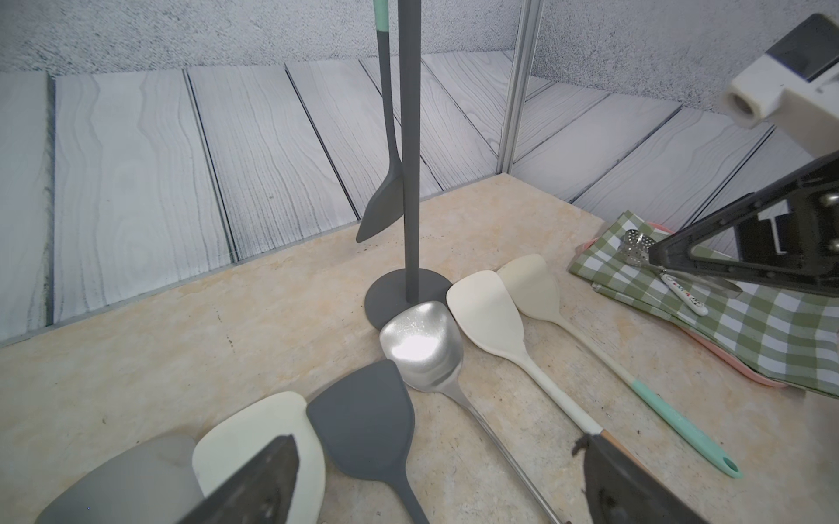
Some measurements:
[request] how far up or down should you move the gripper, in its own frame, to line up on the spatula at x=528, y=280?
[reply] For the arm to point straight at the spatula at x=528, y=280, its up/down shift in gripper coordinates is 12 cm down.
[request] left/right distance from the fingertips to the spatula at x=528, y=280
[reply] To be in line with the spatula at x=528, y=280, the fingertips should slide 15 cm right.
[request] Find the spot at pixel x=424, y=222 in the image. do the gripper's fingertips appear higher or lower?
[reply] The gripper's fingertips are lower in the image.
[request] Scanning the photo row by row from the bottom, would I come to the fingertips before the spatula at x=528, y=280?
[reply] Yes.
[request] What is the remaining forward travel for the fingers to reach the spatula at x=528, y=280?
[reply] The forward offset of the spatula at x=528, y=280 from the gripper's fingertips along the tool axis is 33 cm.
